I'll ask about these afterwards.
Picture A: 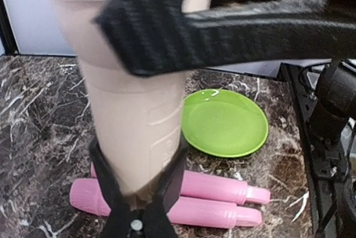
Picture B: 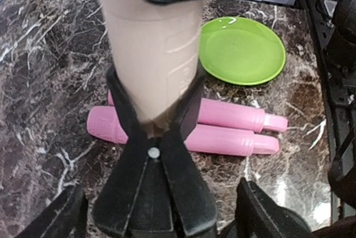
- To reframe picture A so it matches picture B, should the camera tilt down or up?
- Down
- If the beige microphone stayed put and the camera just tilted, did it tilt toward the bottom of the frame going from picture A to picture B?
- Yes
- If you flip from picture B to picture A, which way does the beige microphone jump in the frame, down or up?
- Down
